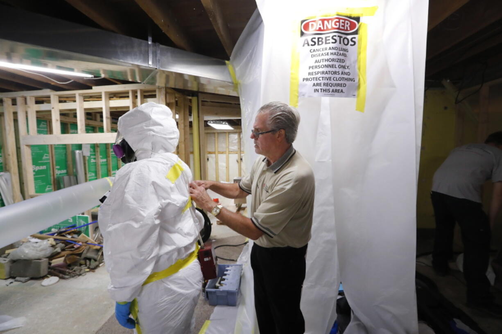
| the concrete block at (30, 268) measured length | 1.3 ft |
